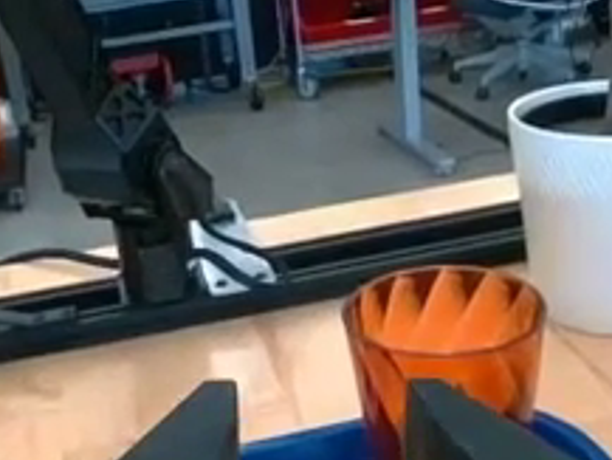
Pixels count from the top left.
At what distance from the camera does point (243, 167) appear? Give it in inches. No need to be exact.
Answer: 137
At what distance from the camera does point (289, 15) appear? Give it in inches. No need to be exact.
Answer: 166
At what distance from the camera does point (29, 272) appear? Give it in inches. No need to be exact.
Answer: 30
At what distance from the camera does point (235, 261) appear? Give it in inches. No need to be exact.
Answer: 27
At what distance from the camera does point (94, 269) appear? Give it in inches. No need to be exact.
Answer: 29
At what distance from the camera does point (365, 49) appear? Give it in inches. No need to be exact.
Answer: 167
